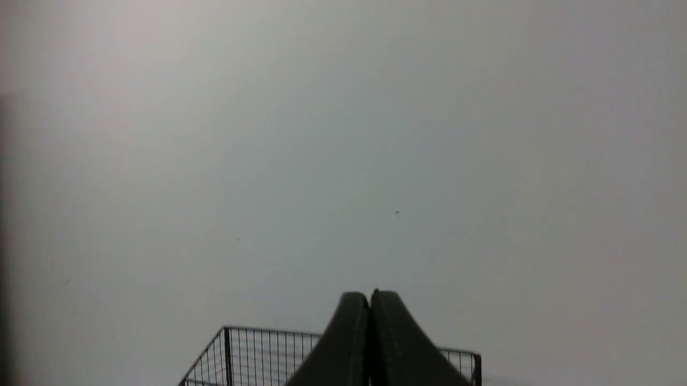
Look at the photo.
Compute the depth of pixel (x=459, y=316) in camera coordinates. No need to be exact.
61 centimetres
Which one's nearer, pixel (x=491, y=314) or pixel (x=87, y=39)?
pixel (x=491, y=314)
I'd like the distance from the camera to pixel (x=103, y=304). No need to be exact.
82 centimetres
